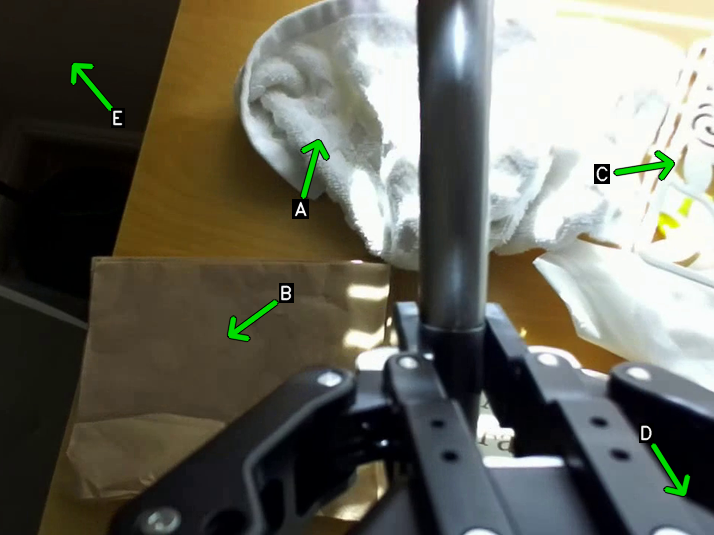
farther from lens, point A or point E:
point E
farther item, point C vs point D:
point C
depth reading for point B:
0.296 meters
